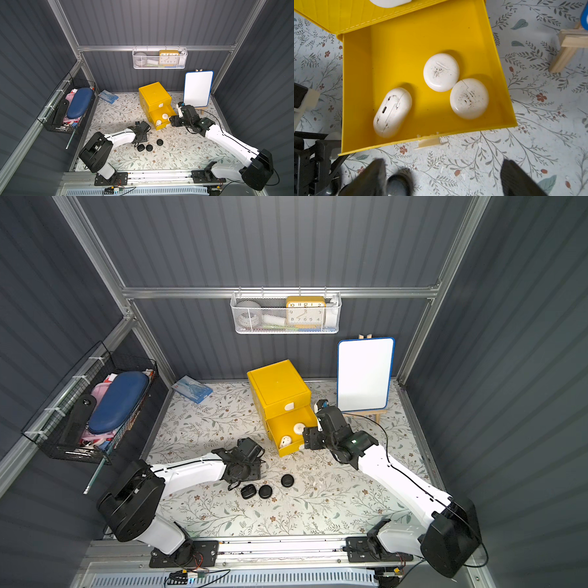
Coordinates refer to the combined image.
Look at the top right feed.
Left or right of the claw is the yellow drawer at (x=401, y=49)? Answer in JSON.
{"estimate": "left"}

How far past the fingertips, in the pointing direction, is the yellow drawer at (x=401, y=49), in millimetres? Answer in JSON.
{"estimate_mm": 183}

